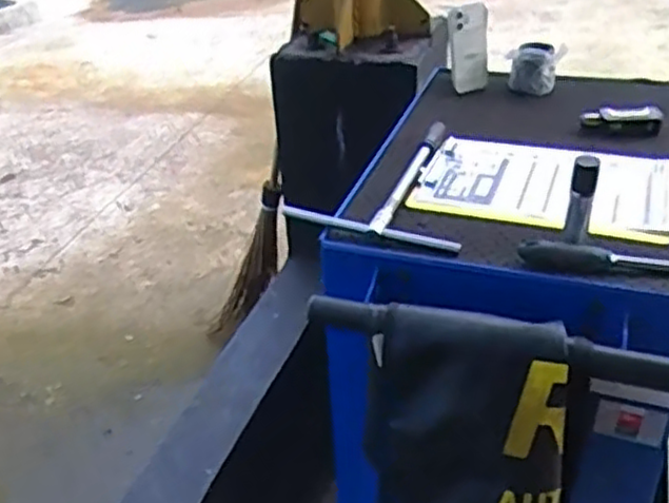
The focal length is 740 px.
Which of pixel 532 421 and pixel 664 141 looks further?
pixel 664 141

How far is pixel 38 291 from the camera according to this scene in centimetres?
238.8

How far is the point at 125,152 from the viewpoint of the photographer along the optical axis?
279.2cm

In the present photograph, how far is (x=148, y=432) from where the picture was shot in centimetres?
186.6

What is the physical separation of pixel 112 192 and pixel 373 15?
4.989 feet

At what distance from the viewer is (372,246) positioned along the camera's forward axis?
94.0cm

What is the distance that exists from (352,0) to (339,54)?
0.364ft

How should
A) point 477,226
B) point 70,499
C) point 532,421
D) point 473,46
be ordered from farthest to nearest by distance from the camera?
point 70,499 → point 473,46 → point 477,226 → point 532,421

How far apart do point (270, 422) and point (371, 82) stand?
684 millimetres

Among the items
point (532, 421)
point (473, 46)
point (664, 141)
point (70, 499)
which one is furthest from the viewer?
point (70, 499)

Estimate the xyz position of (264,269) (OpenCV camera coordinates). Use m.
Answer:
(-0.182, 0.047, 1.938)

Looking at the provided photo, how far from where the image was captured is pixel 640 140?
3.686ft

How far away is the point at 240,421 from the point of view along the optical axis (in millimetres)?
1339

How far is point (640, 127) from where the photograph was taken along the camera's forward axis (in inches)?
45.11

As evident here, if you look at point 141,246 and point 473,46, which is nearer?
point 473,46

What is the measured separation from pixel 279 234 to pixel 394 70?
1.897ft

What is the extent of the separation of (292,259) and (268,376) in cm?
36.1

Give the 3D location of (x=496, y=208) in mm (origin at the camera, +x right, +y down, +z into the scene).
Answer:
(216, -58, 1008)

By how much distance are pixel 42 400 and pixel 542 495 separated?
1.55 m

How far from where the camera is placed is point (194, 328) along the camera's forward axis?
85.30 inches

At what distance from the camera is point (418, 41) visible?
1441mm

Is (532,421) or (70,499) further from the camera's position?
(70,499)

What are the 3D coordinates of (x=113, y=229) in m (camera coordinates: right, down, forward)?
(-0.766, -0.077, 2.535)
